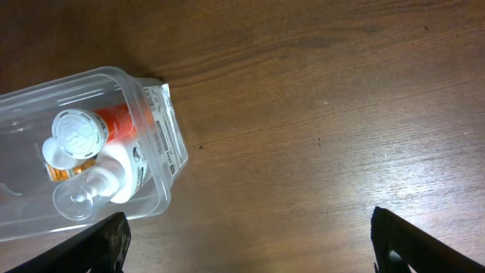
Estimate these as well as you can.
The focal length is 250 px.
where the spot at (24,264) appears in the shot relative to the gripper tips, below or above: below
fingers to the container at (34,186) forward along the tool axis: 21.3 centimetres
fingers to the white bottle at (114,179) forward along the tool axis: 9.4 centimetres
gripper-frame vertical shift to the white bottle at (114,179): down by 4.4 centimetres
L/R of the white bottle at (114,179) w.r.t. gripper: left
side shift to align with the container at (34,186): left by 29.7 centimetres
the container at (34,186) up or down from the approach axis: down
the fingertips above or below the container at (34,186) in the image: below
